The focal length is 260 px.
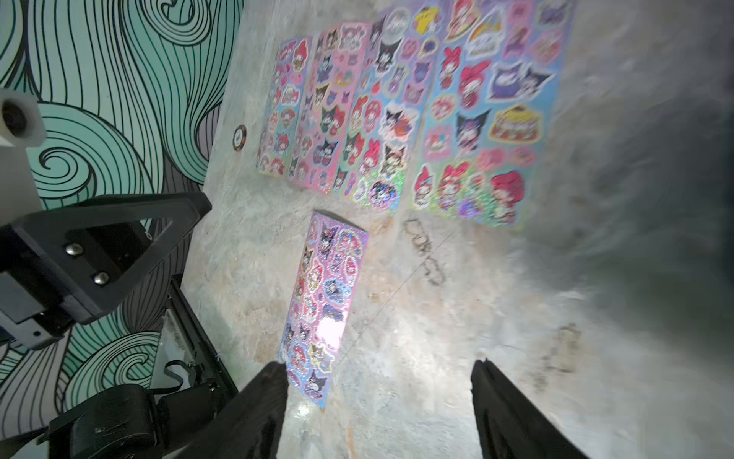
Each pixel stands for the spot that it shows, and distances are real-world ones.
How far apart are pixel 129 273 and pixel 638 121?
32.0cm

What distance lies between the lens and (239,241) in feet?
1.248

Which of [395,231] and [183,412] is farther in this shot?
[183,412]

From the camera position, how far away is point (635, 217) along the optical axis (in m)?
0.132

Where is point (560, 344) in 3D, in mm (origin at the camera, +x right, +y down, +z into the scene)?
(107, 63, 147)

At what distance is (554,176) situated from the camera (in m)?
0.154

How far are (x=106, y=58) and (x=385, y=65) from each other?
1.593 feet

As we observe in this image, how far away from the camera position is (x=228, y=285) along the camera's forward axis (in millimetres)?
394

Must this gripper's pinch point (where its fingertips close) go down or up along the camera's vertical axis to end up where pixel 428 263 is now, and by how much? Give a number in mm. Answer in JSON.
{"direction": "up", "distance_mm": 25}

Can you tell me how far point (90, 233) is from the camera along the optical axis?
16.2cm

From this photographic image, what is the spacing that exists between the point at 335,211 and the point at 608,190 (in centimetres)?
20.2

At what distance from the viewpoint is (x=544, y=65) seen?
16.0 cm

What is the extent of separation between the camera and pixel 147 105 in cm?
45.7

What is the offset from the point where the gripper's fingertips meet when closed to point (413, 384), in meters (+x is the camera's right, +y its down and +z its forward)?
(0.030, 0.062, 0.102)

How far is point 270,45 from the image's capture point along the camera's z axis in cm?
36.4

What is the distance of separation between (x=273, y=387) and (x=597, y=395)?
0.538 feet

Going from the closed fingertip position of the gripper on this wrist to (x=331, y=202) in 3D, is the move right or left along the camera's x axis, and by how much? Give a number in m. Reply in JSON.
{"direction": "left", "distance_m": 0.043}

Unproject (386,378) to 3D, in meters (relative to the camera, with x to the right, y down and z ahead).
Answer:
(0.011, 0.116, 0.212)

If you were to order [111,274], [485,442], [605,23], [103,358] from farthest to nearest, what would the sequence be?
1. [103,358]
2. [111,274]
3. [605,23]
4. [485,442]

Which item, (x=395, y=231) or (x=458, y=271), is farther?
(x=395, y=231)

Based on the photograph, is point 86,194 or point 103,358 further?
point 103,358

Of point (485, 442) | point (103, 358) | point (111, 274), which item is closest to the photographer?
point (485, 442)

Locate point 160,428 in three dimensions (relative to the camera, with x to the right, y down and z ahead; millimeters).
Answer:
(-255, 224, 307)

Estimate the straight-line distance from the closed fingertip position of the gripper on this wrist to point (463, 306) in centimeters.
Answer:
10.5

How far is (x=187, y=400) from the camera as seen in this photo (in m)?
0.342

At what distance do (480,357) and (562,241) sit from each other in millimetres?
85

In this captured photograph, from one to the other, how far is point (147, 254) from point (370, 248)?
6.50 inches
